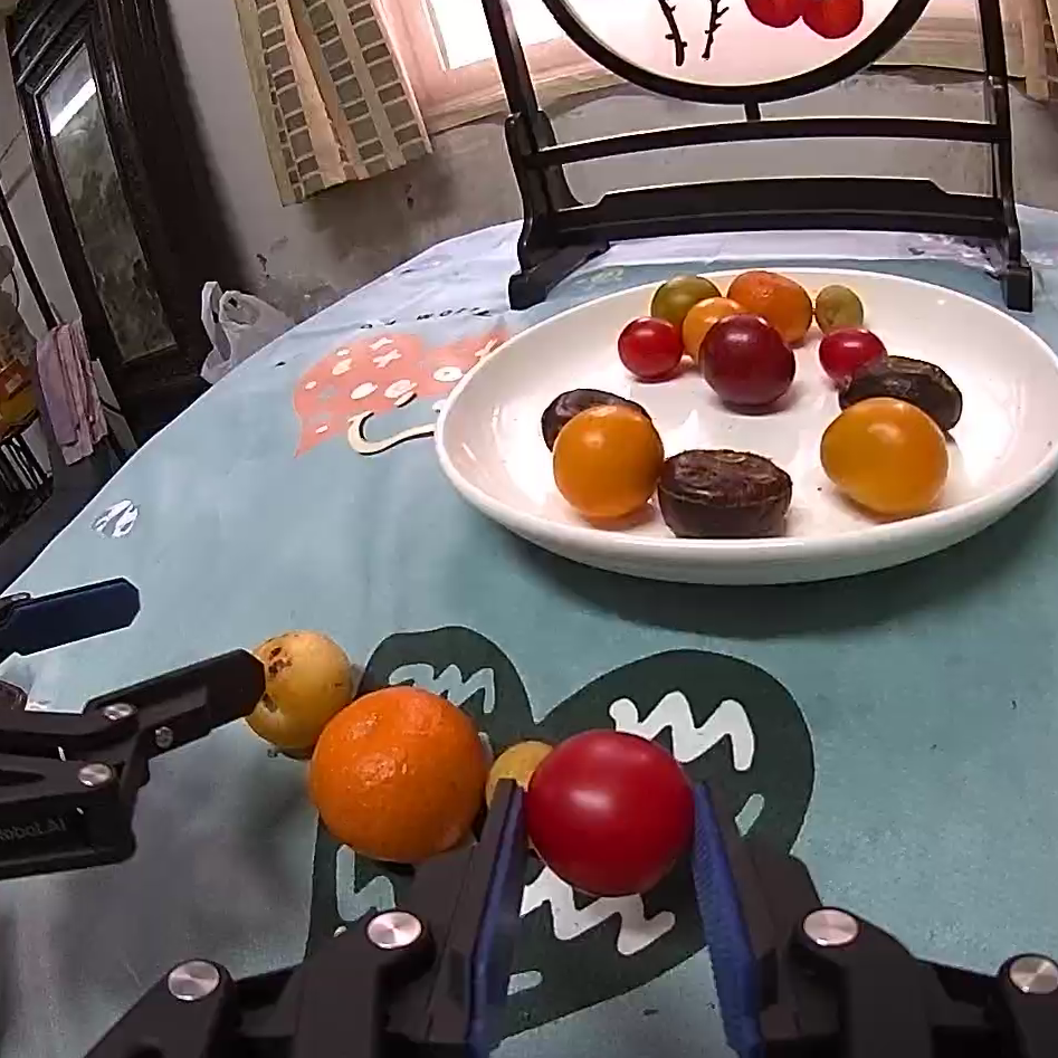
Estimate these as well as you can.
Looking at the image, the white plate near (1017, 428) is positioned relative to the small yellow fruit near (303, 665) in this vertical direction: up.
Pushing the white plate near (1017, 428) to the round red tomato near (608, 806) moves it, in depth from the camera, closer
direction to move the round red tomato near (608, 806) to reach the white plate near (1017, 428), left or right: right
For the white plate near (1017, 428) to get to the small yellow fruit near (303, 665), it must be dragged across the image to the left.
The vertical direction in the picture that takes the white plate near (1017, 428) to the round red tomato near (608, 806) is down.
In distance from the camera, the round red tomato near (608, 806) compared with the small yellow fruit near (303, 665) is closer.
